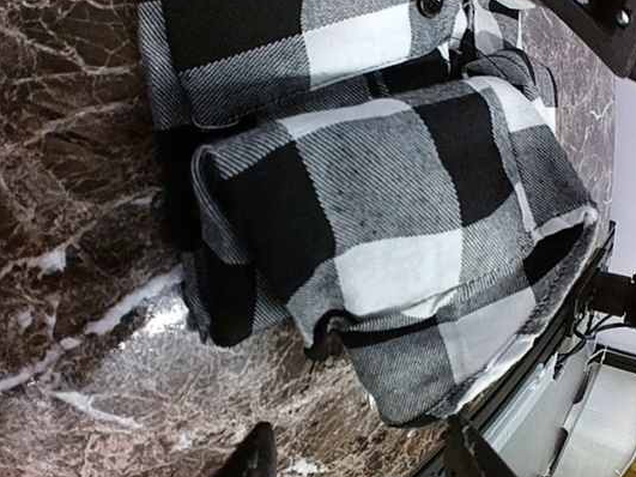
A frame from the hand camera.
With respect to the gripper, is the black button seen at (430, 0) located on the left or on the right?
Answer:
Pretty sure it's right.
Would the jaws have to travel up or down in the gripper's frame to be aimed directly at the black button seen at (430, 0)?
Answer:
Move the gripper up.
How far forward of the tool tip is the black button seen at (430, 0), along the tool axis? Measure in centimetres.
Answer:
Approximately 8.1 centimetres.
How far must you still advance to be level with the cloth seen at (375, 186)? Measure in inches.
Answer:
1.5 inches in the pointing direction.
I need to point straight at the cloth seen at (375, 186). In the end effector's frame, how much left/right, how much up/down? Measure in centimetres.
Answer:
Move 0.3 centimetres to the right and 5.2 centimetres up.
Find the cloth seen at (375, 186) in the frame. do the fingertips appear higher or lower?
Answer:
The fingertips are lower in the frame.
